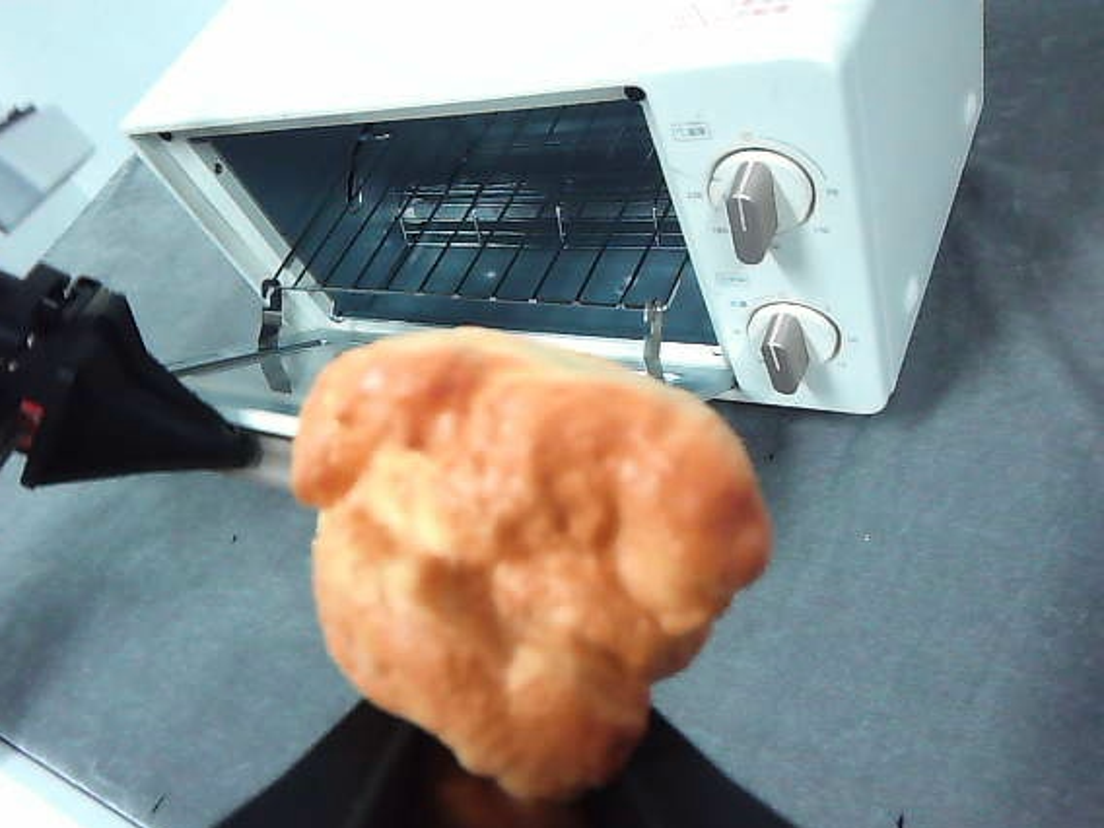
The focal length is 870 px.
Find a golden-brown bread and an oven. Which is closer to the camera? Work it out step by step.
Golden-brown bread: at (521, 545), depth ~ 8.1 cm
Oven: at (871, 119), depth ~ 28.4 cm
Depths: 8.1 < 28.4
Closer to the camera: golden-brown bread
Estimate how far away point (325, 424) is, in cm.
8.8
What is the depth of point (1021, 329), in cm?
40.6
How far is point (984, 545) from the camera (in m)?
0.359
